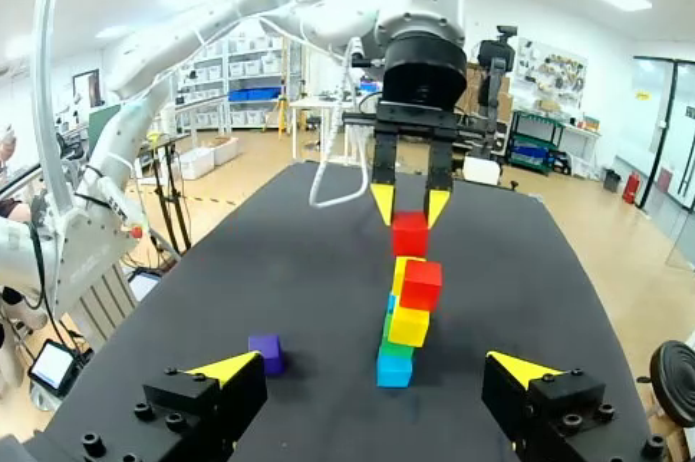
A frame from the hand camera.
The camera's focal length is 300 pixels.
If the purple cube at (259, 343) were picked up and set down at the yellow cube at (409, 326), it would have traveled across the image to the right.
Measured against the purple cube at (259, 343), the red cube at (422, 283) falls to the right in the image.
